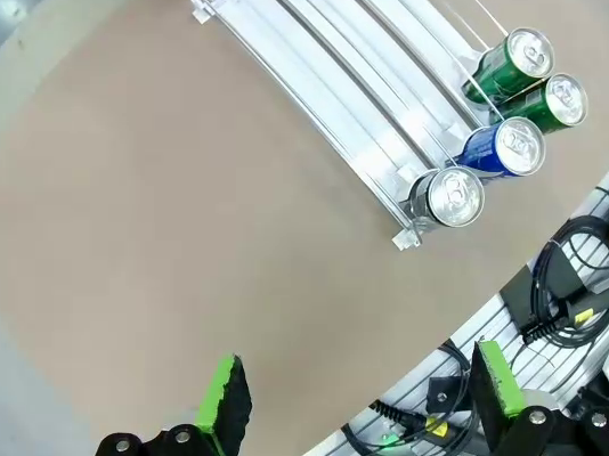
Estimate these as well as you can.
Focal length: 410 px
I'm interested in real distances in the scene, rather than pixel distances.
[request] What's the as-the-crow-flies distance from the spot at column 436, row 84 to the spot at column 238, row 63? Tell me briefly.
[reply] About 23.3 cm apart.
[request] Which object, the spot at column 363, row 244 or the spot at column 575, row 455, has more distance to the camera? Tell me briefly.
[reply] the spot at column 363, row 244
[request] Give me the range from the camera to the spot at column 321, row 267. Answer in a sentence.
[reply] Its depth is about 46.6 cm.
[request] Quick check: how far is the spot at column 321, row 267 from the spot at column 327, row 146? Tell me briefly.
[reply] approx 13.7 cm
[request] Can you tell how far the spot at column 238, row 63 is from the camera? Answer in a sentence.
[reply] I'd estimate 45.6 cm.
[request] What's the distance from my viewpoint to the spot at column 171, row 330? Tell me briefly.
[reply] Around 46.8 cm.
